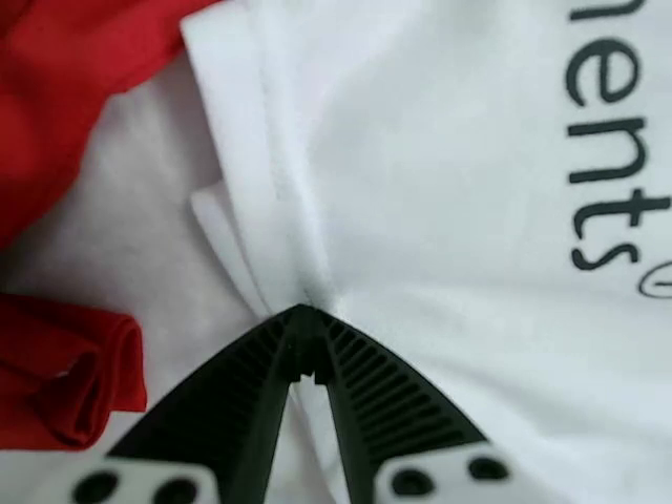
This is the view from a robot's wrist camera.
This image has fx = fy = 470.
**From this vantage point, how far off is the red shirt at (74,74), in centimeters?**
About 8.1 cm.

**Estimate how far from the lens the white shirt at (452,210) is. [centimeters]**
About 11.0 cm.

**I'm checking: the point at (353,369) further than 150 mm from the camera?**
No.

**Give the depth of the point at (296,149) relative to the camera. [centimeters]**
About 10.3 cm.

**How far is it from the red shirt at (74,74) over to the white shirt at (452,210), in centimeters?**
About 8.0 cm.

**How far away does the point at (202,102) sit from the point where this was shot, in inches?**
About 3.9 in.

